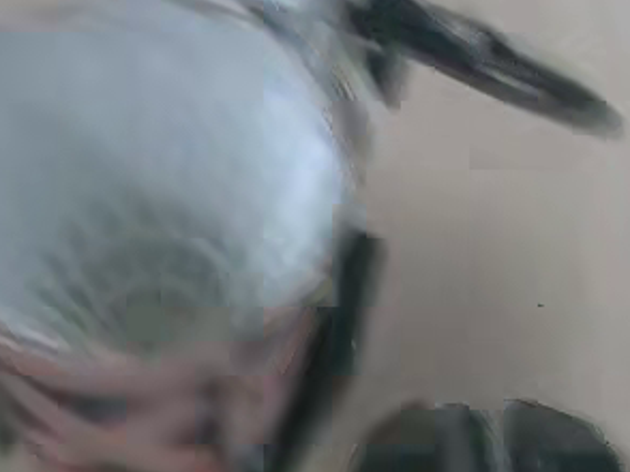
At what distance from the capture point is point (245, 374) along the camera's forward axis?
14.7 centimetres

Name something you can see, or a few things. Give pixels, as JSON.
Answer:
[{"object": "tube", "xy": [131, 299]}]

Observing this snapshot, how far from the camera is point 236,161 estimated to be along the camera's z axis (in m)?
0.160

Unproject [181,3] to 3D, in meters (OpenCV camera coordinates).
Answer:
(-0.023, -0.041, 0.159)

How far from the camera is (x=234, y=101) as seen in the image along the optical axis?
0.157 meters

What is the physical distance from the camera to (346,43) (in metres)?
0.183

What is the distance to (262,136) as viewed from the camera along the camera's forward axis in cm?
15.7

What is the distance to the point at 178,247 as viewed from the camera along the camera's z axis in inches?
6.59

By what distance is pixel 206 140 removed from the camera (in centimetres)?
16.0

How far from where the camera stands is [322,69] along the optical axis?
0.176m
